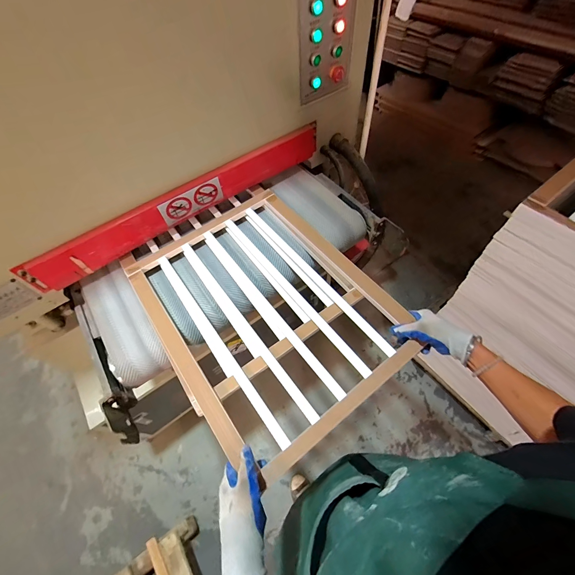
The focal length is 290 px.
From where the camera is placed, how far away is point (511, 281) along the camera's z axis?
0.752m

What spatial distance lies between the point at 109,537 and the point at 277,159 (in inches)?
66.38

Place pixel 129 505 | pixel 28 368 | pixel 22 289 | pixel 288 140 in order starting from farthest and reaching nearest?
pixel 28 368 > pixel 129 505 > pixel 288 140 > pixel 22 289

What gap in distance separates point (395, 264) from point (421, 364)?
713mm

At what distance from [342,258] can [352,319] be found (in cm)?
15.8

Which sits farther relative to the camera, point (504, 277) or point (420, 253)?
point (420, 253)

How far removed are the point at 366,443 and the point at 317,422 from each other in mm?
970

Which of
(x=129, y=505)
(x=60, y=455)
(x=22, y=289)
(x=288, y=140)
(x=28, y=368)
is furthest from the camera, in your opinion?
(x=28, y=368)

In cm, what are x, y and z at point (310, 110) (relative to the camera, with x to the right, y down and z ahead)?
(6.9, -53.8, 86.9)

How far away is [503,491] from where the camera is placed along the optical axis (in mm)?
231

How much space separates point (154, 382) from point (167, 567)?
0.719 metres

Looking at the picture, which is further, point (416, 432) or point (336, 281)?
point (416, 432)

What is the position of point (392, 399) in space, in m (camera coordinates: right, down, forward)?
(0.527, 0.563, 1.435)

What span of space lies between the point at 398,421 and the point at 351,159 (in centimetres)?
120.4

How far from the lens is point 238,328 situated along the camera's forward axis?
25.98 inches

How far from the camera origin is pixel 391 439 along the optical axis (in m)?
1.355

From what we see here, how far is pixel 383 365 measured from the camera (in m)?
0.578

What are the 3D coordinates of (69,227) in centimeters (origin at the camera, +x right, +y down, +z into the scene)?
(-53.0, -14.5, 69.7)

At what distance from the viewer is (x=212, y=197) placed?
2.748ft

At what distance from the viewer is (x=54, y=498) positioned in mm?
1327

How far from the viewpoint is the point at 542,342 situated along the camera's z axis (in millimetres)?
800

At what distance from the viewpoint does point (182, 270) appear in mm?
782

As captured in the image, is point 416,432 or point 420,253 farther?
point 420,253
